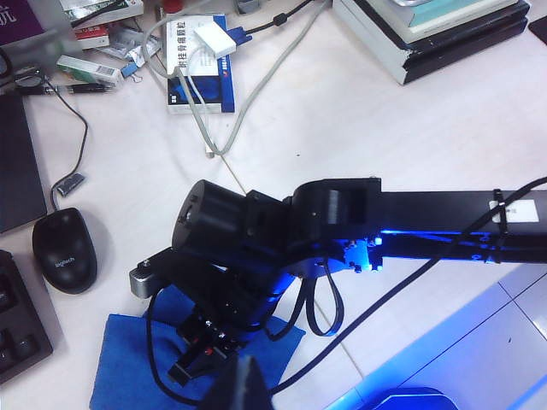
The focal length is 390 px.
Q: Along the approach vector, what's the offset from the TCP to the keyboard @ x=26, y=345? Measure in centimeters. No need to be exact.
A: around 22 centimeters
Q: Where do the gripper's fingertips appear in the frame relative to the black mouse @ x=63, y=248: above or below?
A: below
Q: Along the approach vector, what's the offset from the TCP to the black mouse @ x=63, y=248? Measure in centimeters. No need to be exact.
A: around 30 centimeters
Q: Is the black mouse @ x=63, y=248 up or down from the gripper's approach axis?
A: down
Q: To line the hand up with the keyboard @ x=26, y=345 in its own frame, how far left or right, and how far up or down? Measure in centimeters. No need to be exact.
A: 26 centimeters left and 25 centimeters down
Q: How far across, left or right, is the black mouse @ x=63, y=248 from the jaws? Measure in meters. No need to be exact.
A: 0.25 meters left
